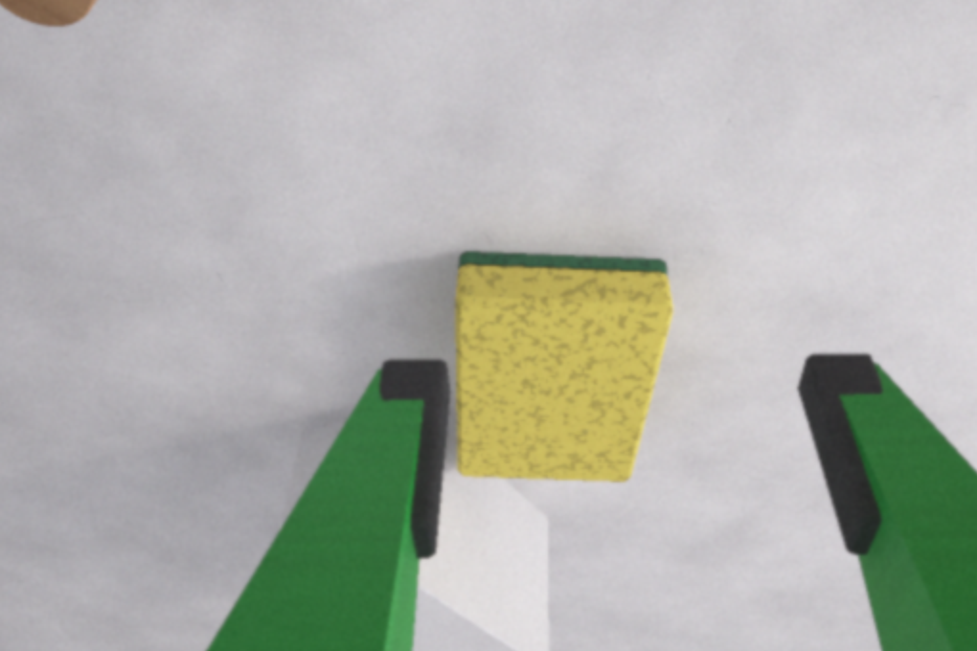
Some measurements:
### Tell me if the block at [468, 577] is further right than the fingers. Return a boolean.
false

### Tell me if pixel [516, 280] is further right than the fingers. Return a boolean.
false

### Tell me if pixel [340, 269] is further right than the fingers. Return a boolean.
false

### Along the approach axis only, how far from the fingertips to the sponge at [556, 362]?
0.125 meters

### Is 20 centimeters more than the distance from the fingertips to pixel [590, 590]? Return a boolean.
false

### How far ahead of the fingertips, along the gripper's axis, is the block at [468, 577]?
0.098 meters

